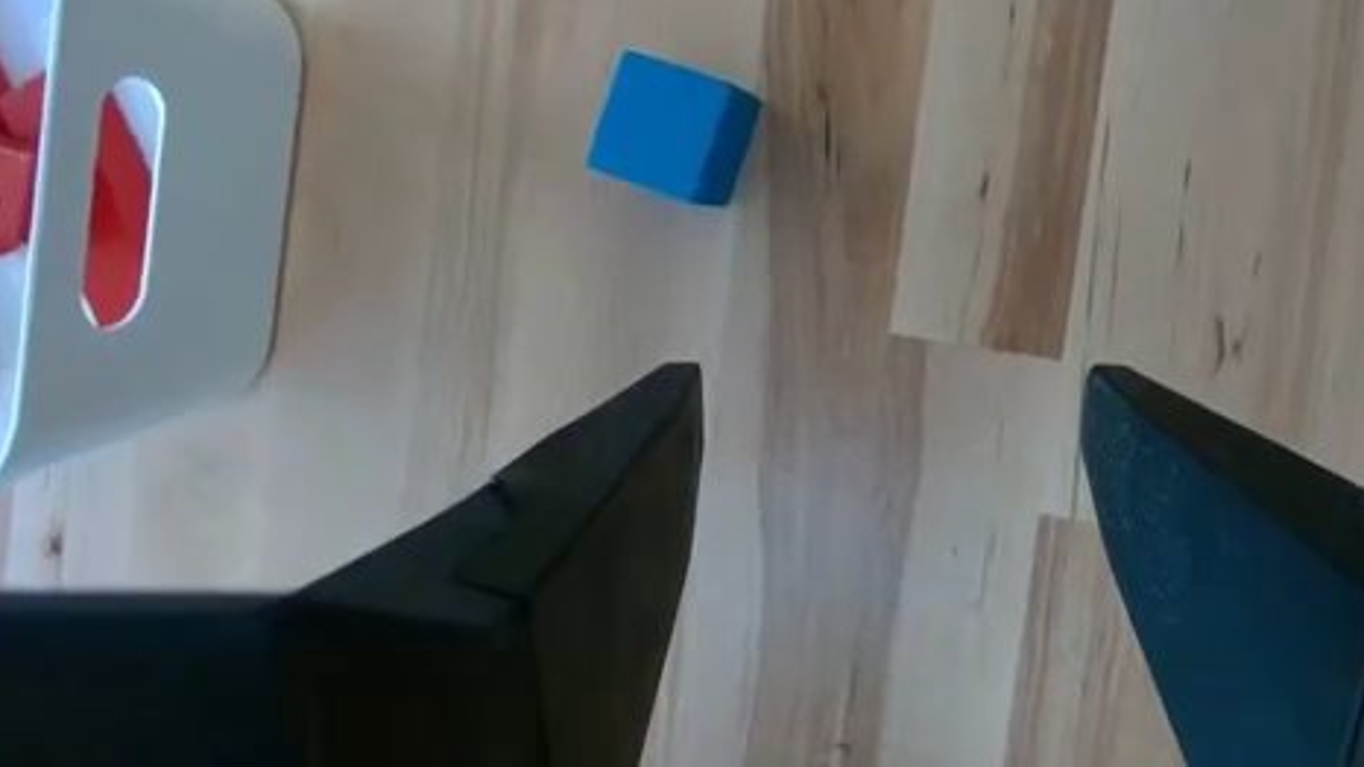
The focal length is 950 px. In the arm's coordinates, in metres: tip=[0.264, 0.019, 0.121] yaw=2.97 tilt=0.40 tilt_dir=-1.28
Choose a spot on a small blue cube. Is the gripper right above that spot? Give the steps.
Small blue cube: pixel (677, 121)
Spot straight below the gripper: (964, 327)
Gap right in the image ~ -0.066 m
Gap up in the image ~ 0.051 m
Image right, in the arm's axes = (cos(yaw), sin(yaw)) = (cos(2.97), sin(2.97)) = (-0.985, 0.171)
Image up, in the arm's axes = (-sin(yaw), cos(yaw)) = (-0.171, -0.985)
Move = gap right * image right + gap up * image up = -0.066 * (-0.985, 0.171) + 0.051 * (-0.171, -0.985) = (0.056, -0.062) m
Goal = tip + move = (0.264, 0.019) + (0.056, -0.062) = (0.320, -0.043) m
Distance to move = sqrt(0.056**2 + (-0.062)**2) = 0.084 m
Lined up (within 0.02 m)? 0.084 >= 0.02, so no
